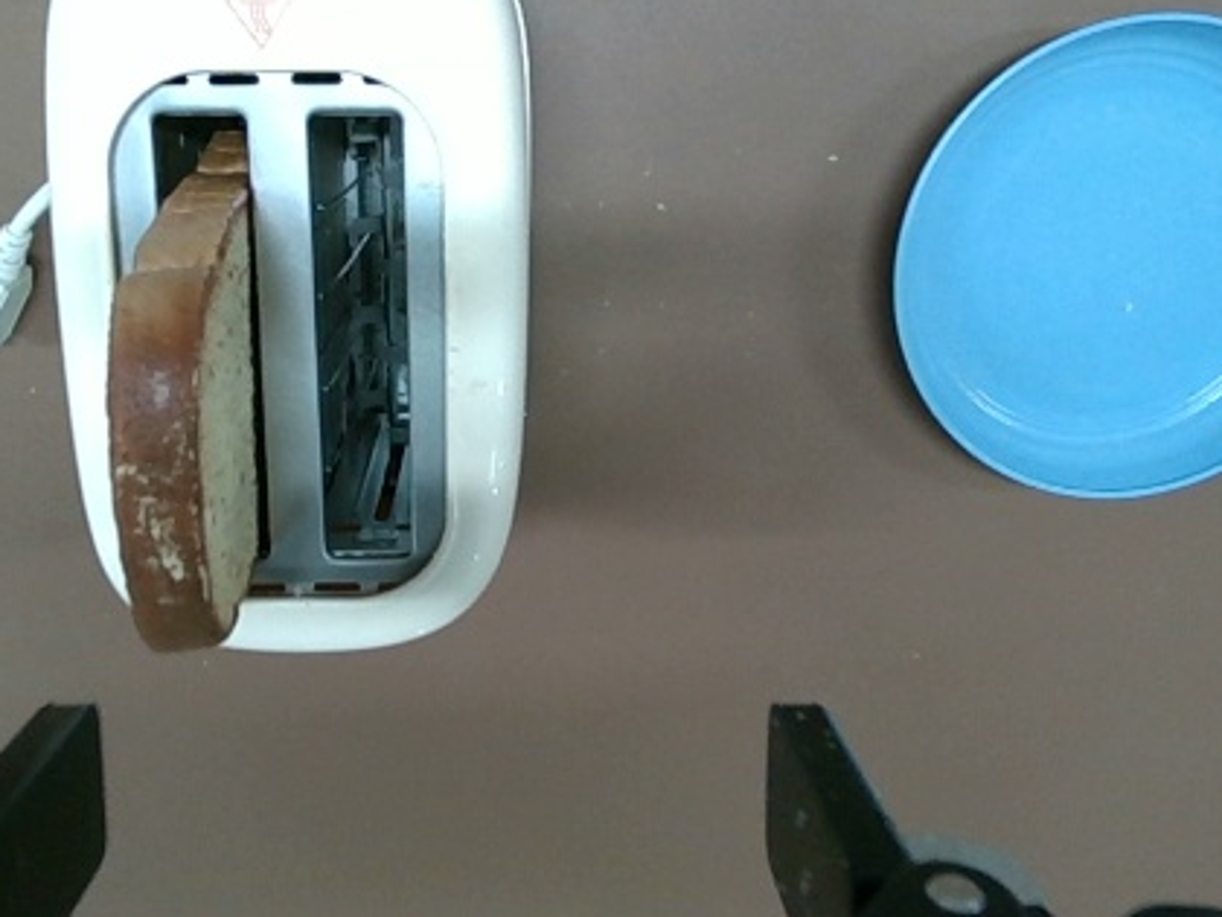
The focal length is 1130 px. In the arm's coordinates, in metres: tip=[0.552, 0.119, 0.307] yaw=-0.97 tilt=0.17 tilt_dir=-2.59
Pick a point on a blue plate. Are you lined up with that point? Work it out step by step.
Blue plate: pixel (1144, 251)
Where the gripper would land: (476, 380)
Offset right in the picture ≈ 0.273 m
Offset up in the picture ≈ -0.003 m
Picture right, in the arm's axes = (cos(yaw), sin(yaw)) = (cos(-0.97), sin(-0.97)) = (0.565, -0.825)
Picture up, in the arm's axes = (-sin(yaw), cos(yaw)) = (0.825, 0.565)
Move = offset right × picture right + offset up × picture up = 0.273 × (0.565, -0.825) + (-0.003) × (0.825, 0.565) = (0.152, -0.227) m
New position = tip + move = (0.552, 0.119) + (0.152, -0.227) = (0.704, -0.108) m
Length of the move = √(0.152² + (-0.227)²) = 0.273 m
Lined up (within 0.02 m)? 0.273 ≥ 0.02, so no
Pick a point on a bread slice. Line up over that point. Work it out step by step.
Bread slice: pixel (181, 374)
Where the gripper would land: (476, 380)
Offset right in the picture ≈ -0.060 m
Offset up in the picture ≈ 0.027 m
Picture right, in the arm's axes = (cos(yaw), sin(yaw)) = (cos(-0.97), sin(-0.97)) = (0.565, -0.825)
Picture up, in the arm's axes = (-sin(yaw), cos(yaw)) = (0.825, 0.565)
Move = offset right × picture right + offset up × picture up = -0.060 × (0.565, -0.825) + 0.027 × (0.825, 0.565) = (-0.012, 0.065) m
New position = tip + move = (0.552, 0.119) + (-0.012, 0.065) = (0.540, 0.184) m
Length of the move = √((-0.012)² + 0.065²) = 0.066 m
Lined up to begin with (within 0.02 m)? 0.066 ≥ 0.02, so no
